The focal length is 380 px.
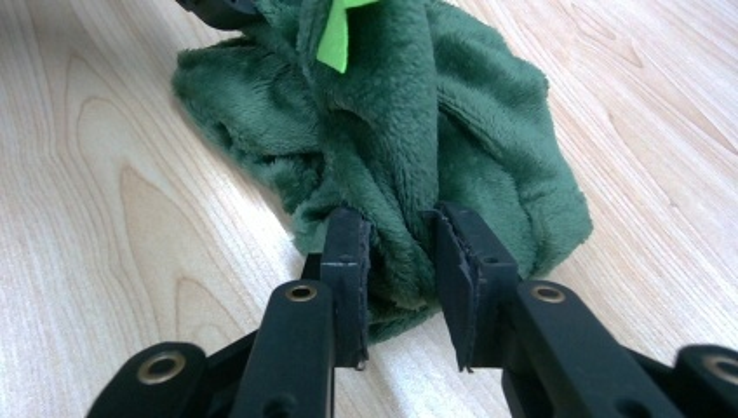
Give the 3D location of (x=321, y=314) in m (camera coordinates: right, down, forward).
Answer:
(-0.008, 0.018, 0.064)

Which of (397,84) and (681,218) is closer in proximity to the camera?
(397,84)

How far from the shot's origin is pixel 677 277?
0.561 feet

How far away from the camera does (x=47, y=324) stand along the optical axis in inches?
5.09

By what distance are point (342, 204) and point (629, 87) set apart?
207 mm

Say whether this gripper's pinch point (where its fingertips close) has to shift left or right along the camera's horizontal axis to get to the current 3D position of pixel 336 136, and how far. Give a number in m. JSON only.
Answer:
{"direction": "left", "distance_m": 0.018}

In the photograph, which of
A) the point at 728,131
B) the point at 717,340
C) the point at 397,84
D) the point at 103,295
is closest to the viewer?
the point at 397,84

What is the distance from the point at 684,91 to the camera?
225 mm

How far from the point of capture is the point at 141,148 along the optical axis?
0.163 m

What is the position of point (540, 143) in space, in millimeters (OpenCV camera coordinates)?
(53, -20, 117)

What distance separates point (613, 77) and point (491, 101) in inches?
6.32

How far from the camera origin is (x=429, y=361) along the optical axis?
0.141 metres

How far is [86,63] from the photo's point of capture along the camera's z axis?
179 mm

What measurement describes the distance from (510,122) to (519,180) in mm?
19

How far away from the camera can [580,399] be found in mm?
47

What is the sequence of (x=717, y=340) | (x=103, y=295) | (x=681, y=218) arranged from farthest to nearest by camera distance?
1. (x=681, y=218)
2. (x=717, y=340)
3. (x=103, y=295)

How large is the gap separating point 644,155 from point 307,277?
20.2 cm

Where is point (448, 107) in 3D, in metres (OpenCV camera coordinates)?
(0.023, -0.029, 0.110)

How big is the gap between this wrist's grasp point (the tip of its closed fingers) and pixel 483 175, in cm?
3.1

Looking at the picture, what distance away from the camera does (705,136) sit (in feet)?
0.691

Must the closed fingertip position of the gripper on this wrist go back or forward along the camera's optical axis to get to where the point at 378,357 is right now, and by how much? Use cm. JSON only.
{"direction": "forward", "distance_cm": 2.7}

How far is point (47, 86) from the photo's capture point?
0.171m

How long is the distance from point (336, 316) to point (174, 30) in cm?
18.9

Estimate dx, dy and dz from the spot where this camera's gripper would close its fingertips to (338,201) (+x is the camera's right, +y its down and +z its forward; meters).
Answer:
(-0.018, -0.009, 0.007)

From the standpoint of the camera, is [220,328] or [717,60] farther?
[717,60]

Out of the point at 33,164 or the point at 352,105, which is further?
the point at 33,164

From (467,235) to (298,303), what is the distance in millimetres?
39
